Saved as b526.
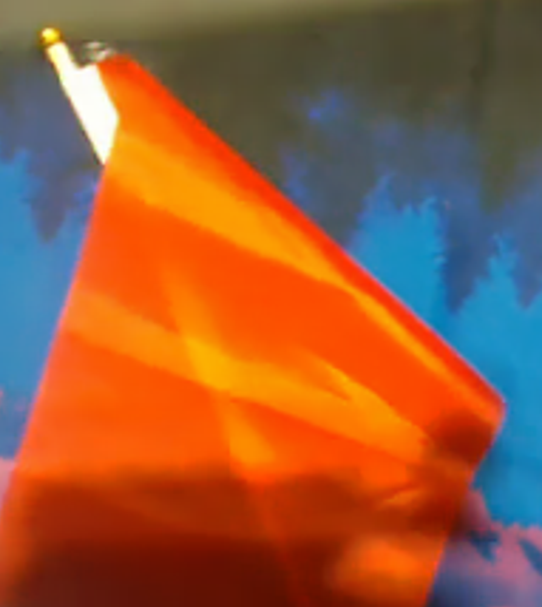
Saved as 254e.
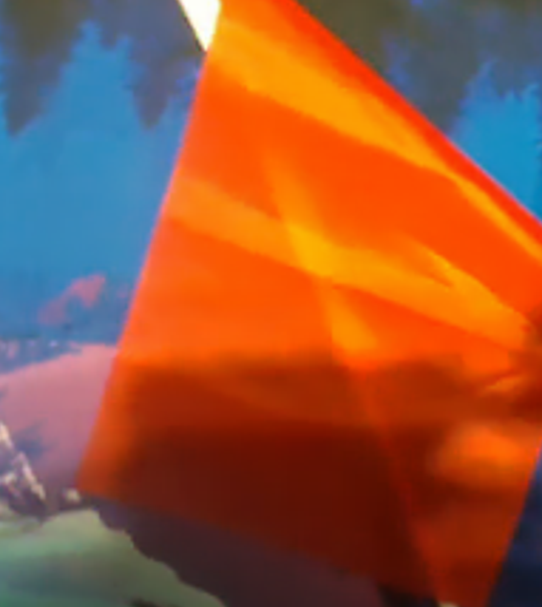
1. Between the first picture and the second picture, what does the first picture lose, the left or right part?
Left
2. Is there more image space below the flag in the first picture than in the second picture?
No
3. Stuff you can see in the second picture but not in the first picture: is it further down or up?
Down
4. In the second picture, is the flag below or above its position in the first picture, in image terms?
Above
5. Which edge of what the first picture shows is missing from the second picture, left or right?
Right
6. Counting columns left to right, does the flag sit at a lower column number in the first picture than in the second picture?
Yes
